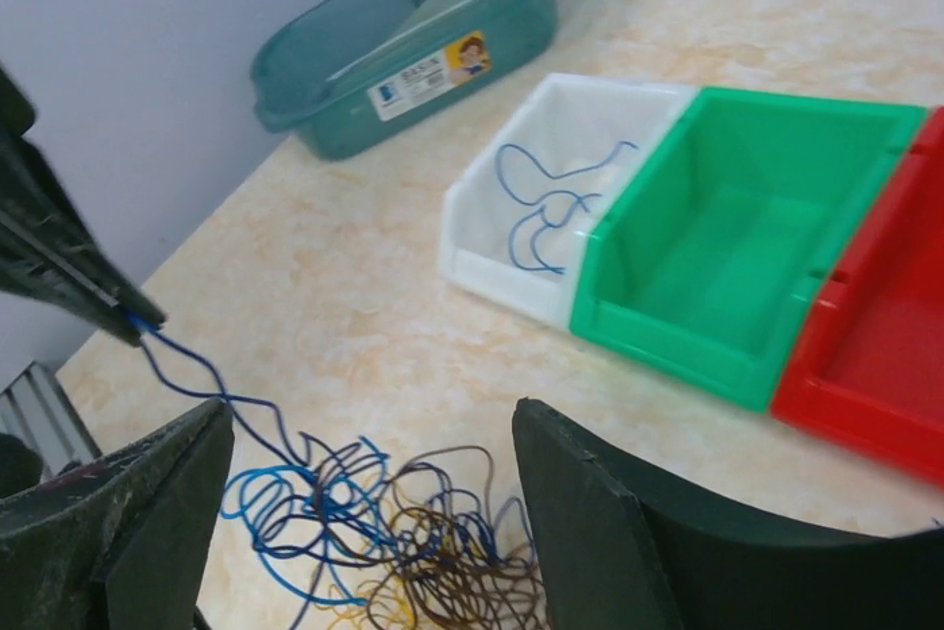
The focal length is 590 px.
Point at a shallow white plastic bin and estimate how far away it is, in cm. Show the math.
Location: (531, 196)
Endpoints: (486, 297), (605, 79)
Size in pixels = sqrt((605 - 486)^2 + (297 - 79)^2) = 248 px
Real size ≈ 18.4 cm
Distance = focal length * real size / size in pixels = 590 * 18.4 / 248 = 43.8 cm
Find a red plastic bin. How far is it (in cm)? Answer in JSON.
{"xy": [905, 344], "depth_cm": 31.8}
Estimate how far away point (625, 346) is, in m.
0.354
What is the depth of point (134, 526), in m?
0.090
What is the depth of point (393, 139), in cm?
64.8
